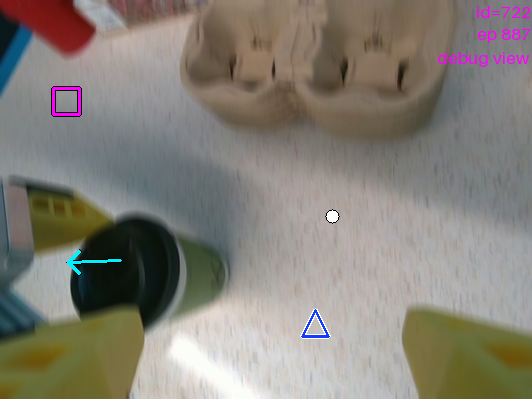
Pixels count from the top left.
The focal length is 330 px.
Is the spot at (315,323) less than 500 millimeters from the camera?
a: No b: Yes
b
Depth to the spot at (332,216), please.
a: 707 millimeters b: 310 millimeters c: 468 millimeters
b
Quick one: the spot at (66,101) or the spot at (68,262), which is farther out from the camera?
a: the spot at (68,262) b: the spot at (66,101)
b
